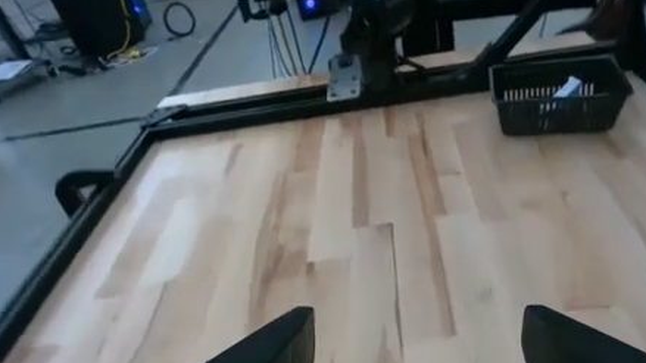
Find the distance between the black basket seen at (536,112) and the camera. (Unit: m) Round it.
0.56 meters
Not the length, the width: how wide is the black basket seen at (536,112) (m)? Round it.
0.15 meters
